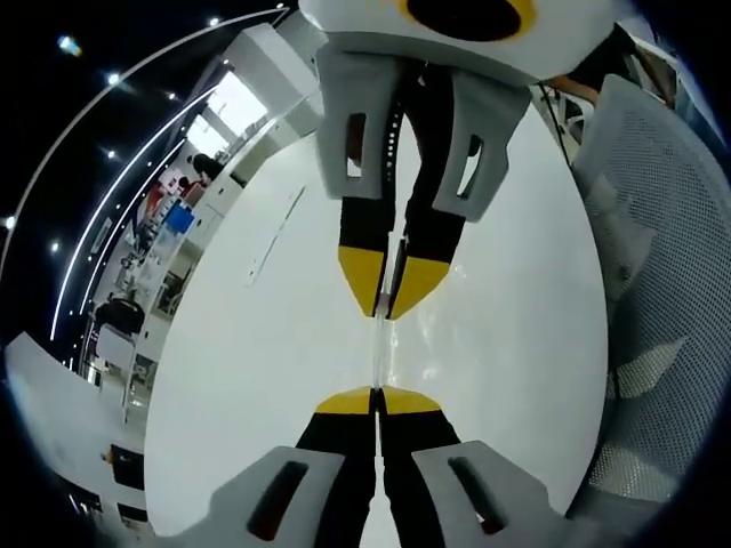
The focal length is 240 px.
The photo places the surface at <296, 432> at a depth of 25 cm.
Looking through the camera, the surface at <197, 160> is about 322 cm away.
The camera sees the surface at <278, 340> at a depth of 35 cm.
